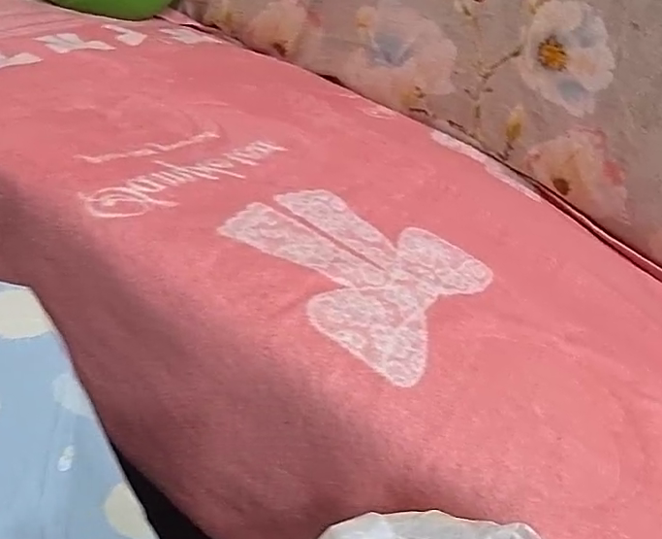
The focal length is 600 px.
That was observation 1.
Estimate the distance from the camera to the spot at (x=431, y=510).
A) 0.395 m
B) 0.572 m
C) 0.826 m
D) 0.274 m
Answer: A
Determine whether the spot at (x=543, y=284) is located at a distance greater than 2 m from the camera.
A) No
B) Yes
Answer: A
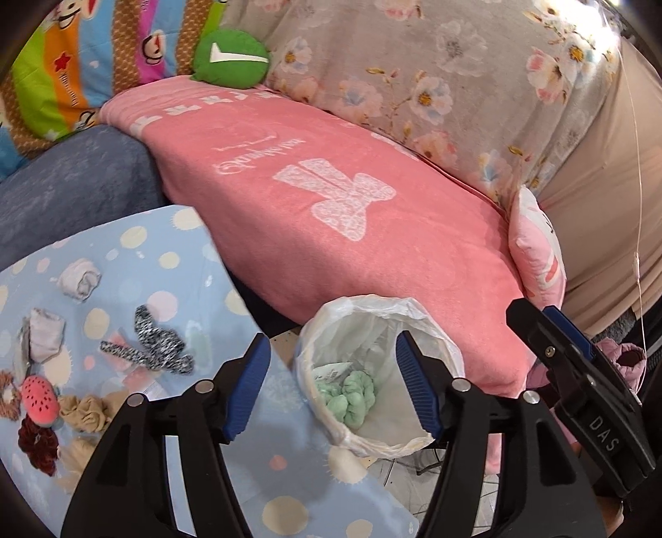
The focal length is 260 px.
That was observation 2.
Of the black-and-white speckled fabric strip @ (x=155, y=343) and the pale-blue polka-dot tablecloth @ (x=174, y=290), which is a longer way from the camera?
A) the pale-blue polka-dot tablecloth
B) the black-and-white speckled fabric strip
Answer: A
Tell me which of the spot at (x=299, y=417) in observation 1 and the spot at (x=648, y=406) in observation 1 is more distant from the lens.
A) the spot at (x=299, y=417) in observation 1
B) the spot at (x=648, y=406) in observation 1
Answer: B
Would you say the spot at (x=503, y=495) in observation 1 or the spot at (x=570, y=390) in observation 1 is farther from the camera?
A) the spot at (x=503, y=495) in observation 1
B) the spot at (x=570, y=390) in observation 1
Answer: B
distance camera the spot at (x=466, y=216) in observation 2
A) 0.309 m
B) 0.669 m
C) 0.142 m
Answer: B
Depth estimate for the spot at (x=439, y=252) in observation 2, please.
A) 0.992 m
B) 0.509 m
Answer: B
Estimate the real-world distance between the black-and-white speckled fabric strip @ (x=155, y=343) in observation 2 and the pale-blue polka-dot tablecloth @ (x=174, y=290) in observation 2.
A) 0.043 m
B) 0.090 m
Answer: B
